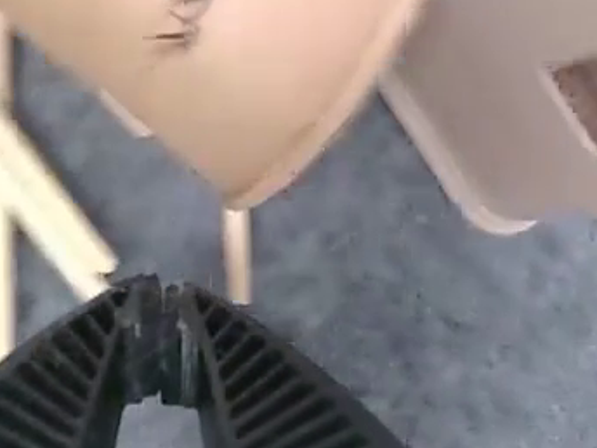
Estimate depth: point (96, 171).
It's roughly 0.188 m from the lens.

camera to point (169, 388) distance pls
Roughly 0.124 m.

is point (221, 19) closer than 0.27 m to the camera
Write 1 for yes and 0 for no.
1

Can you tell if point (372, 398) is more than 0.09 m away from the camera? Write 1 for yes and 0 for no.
1

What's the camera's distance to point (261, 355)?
Close to 0.113 m.

